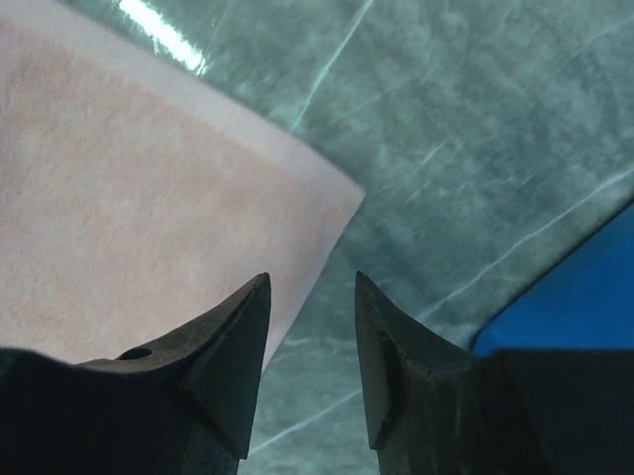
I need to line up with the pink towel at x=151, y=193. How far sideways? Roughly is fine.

left 3 in

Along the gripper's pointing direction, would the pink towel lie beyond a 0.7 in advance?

yes

